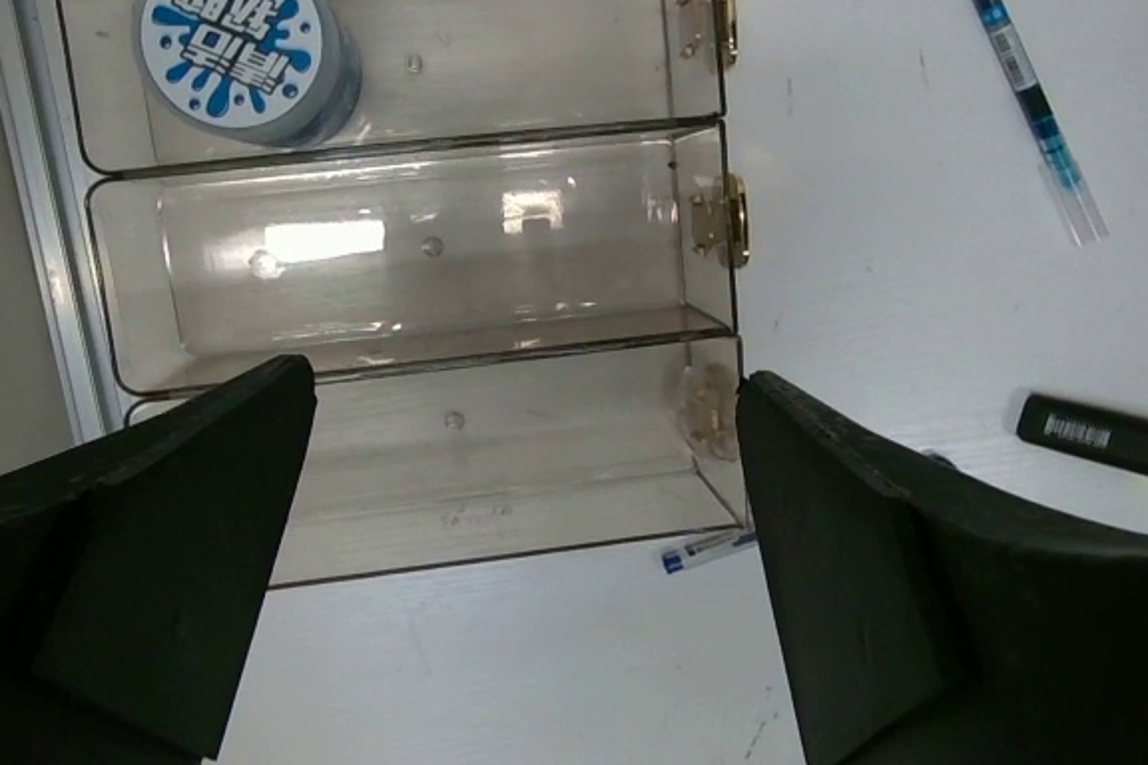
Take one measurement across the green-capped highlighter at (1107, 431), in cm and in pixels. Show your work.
True size: about 2.5 cm
Endpoints: (1101, 461), (1112, 411)
Size in pixels = sqrt((1112 - 1101)^2 + (461 - 411)^2) = 51 px
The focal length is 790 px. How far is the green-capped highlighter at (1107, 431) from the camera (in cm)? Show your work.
Distance = focal length * true size / size in pixels = 790 * 2.5 / 51 = 38.7 cm
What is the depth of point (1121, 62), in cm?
36.4
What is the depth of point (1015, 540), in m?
0.066
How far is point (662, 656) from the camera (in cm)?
37.7
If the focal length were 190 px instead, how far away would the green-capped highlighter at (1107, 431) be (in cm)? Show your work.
Distance = focal length * true size / size in pixels = 190 * 2.5 / 51 = 9.3 cm
